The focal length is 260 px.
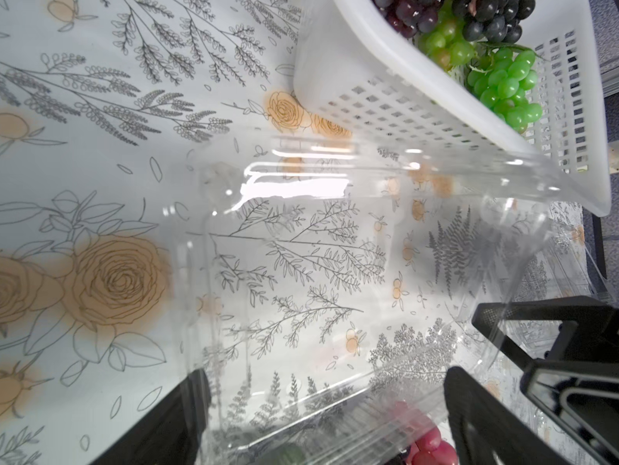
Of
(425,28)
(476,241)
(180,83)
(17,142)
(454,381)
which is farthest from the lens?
(476,241)

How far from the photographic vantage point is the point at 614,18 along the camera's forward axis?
17.44 inches

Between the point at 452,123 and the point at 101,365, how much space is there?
0.222m

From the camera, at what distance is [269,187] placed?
0.181 m

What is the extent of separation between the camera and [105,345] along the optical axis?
0.132 m

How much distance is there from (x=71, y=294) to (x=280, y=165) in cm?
12.9

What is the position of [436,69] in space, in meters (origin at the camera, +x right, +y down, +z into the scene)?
(0.055, -0.066, 0.109)

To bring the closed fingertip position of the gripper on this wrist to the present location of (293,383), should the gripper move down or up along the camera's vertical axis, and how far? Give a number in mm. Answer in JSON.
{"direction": "down", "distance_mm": 44}

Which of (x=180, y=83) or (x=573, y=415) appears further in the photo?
(x=180, y=83)

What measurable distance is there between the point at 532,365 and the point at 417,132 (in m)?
0.141

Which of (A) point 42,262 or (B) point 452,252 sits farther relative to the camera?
(B) point 452,252

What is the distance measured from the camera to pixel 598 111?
10.15 inches

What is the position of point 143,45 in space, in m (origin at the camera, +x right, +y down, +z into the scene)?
(-0.093, -0.099, 0.152)

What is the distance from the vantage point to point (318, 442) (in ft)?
0.584

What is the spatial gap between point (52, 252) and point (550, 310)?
27.6 cm

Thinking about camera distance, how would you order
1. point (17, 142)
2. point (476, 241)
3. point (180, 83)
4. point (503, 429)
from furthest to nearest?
point (476, 241), point (180, 83), point (17, 142), point (503, 429)

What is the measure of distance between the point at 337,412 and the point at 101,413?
139 mm

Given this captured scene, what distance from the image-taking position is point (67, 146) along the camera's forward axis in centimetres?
13.2

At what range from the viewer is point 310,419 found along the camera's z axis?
179mm

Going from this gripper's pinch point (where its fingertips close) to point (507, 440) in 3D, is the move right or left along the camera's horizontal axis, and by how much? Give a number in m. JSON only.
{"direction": "right", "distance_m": 0.043}

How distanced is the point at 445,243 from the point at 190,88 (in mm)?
261

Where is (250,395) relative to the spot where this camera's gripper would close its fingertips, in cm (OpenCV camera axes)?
(-4.1, 4.3, 6.6)

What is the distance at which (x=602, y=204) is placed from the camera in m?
0.227

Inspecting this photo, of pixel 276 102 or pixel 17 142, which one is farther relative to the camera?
pixel 276 102

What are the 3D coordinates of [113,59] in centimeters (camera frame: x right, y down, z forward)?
(-10.4, -8.6, 14.5)

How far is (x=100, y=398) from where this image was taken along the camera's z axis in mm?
129

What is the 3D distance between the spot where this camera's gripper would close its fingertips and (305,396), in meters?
0.099
